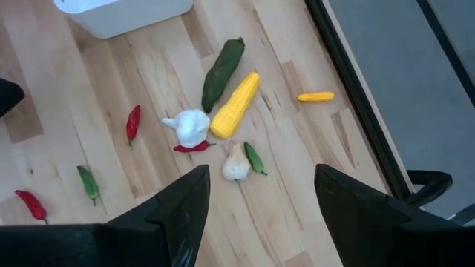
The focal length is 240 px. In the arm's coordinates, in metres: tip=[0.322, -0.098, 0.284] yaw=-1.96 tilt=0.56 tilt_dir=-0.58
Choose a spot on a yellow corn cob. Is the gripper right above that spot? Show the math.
Yellow corn cob: pixel (228, 118)
Where the gripper would land: (227, 179)
Error right in the picture ≈ -0.001 m
Error up in the picture ≈ 0.092 m
Picture right, in the arm's axes = (cos(yaw), sin(yaw)) = (cos(-1.96), sin(-1.96)) = (-0.379, -0.925)
Picture up, in the arm's axes = (-sin(yaw), cos(yaw)) = (0.925, -0.379)
Move = error right × picture right + error up × picture up = -0.001 × (-0.379, -0.925) + 0.092 × (0.925, -0.379) = (0.085, -0.034) m
Goal = tip + move = (0.322, -0.098) + (0.085, -0.034) = (0.407, -0.132) m
Length of the move = √(0.085² + (-0.034)²) = 0.092 m
Lined up (within 0.02 m)? 0.092 ≥ 0.02, so no
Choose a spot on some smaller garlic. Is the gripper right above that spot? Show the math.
Smaller garlic: pixel (236, 167)
Where the gripper would land: (227, 179)
Error right in the picture ≈ 0.012 m
Error up in the picture ≈ 0.019 m
Picture right, in the arm's axes = (cos(yaw), sin(yaw)) = (cos(-1.96), sin(-1.96)) = (-0.379, -0.925)
Picture up, in the arm's axes = (-sin(yaw), cos(yaw)) = (0.925, -0.379)
Move = error right × picture right + error up × picture up = 0.012 × (-0.379, -0.925) + 0.019 × (0.925, -0.379) = (0.013, -0.018) m
Goal = tip + move = (0.322, -0.098) + (0.013, -0.018) = (0.335, -0.116) m
Length of the move = √(0.013² + (-0.018)²) = 0.022 m
Lined up (within 0.02 m)? 0.022 ≥ 0.02, so no
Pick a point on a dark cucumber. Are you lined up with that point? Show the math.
Dark cucumber: pixel (218, 76)
Where the gripper would land: (227, 179)
Error right in the picture ≈ -0.017 m
Error up in the picture ≈ 0.160 m
Picture right, in the arm's axes = (cos(yaw), sin(yaw)) = (cos(-1.96), sin(-1.96)) = (-0.379, -0.925)
Picture up, in the arm's axes = (-sin(yaw), cos(yaw)) = (0.925, -0.379)
Move = error right × picture right + error up × picture up = -0.017 × (-0.379, -0.925) + 0.160 × (0.925, -0.379) = (0.154, -0.045) m
Goal = tip + move = (0.322, -0.098) + (0.154, -0.045) = (0.476, -0.143) m
Length of the move = √(0.154² + (-0.045)²) = 0.160 m
Lined up (within 0.02 m)? 0.160 ≥ 0.02, so no
